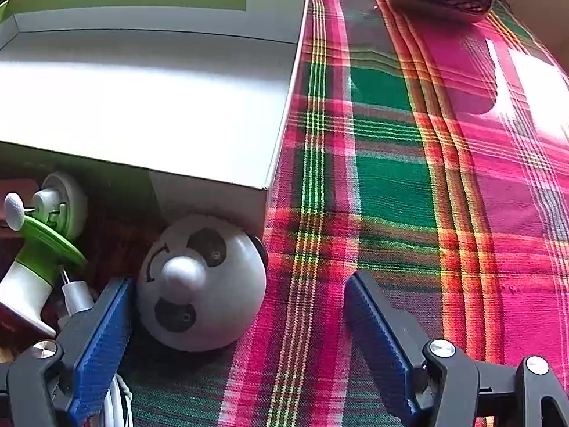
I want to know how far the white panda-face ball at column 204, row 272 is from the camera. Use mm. 103
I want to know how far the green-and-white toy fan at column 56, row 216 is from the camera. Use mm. 110
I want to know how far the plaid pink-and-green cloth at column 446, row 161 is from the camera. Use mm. 159
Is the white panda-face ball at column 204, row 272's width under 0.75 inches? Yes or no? no
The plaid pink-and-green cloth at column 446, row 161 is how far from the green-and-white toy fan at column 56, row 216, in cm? 17.5
